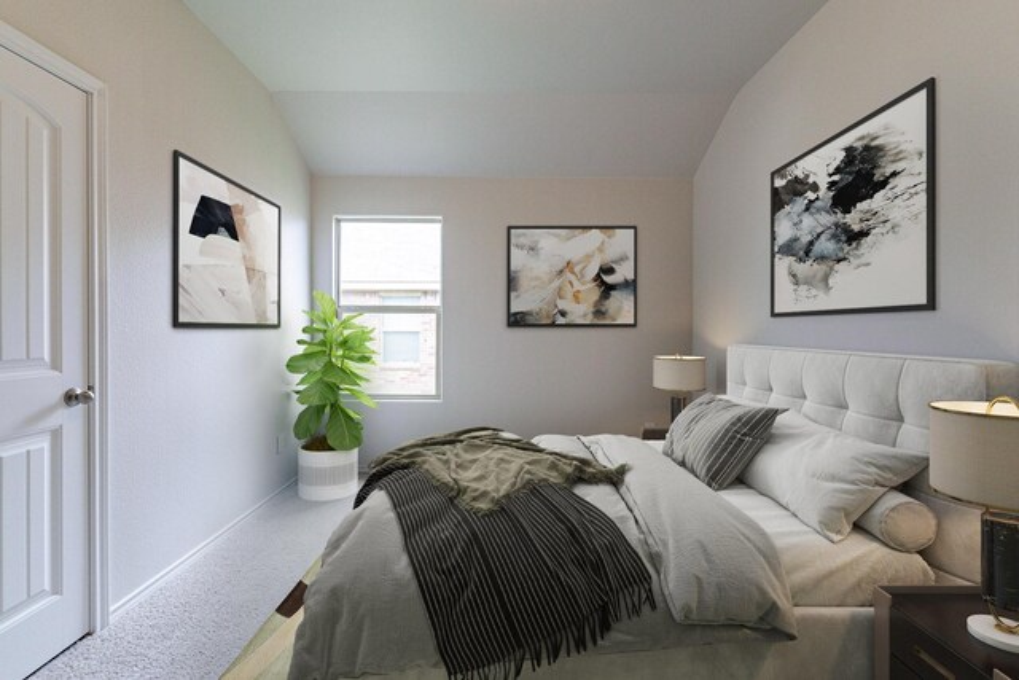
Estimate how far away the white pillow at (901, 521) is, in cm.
153.4
